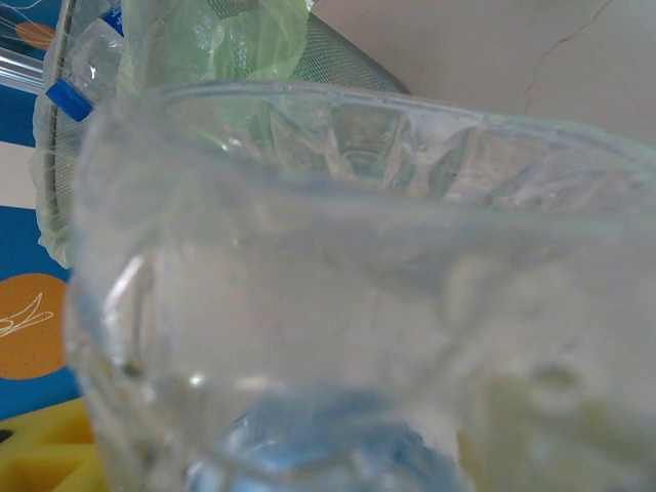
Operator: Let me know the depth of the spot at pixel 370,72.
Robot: 37.2 centimeters
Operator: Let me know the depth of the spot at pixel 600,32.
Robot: 30.4 centimeters
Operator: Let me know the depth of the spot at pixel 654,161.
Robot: 27.5 centimeters
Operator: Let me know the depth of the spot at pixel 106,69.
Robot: 31.0 centimeters
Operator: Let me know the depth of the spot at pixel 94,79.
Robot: 31.2 centimeters
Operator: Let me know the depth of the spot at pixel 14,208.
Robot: 63.6 centimeters
